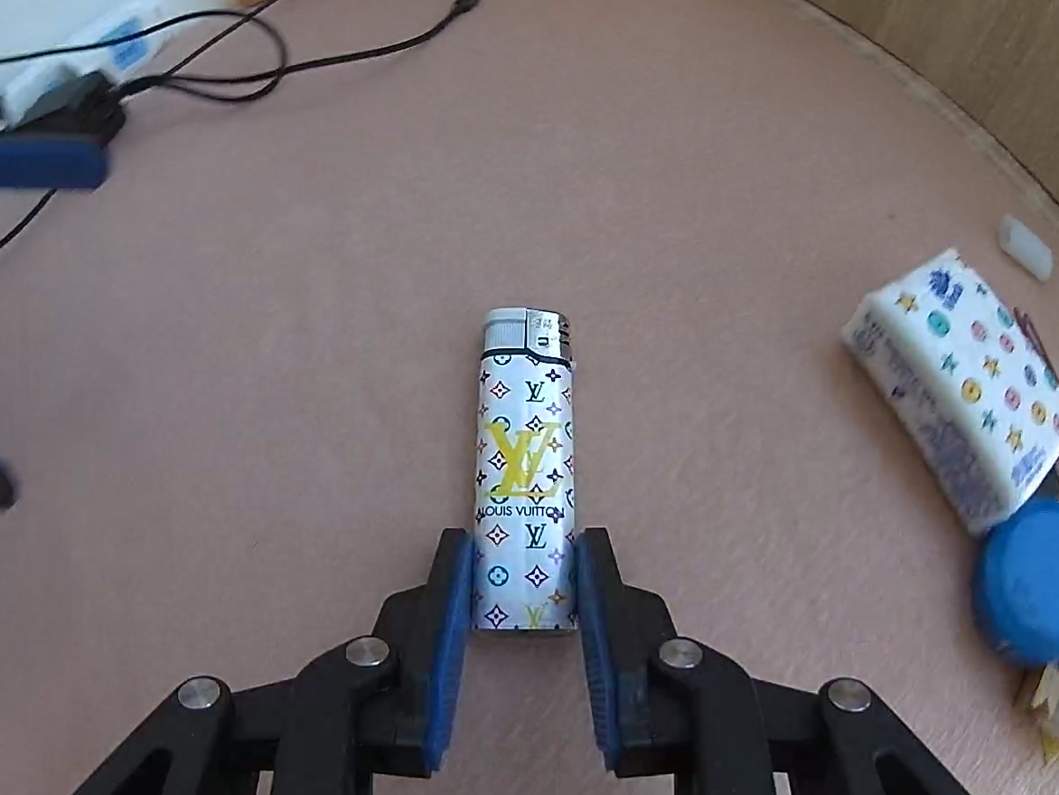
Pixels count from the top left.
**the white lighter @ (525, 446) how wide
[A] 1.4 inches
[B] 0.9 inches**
B

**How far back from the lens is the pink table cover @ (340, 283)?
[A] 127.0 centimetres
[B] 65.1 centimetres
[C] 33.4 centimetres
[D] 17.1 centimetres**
D

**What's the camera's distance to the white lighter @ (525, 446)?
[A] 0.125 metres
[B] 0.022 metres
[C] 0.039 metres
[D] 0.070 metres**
A

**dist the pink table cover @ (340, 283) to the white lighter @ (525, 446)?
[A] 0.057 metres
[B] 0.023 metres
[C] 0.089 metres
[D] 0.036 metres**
C

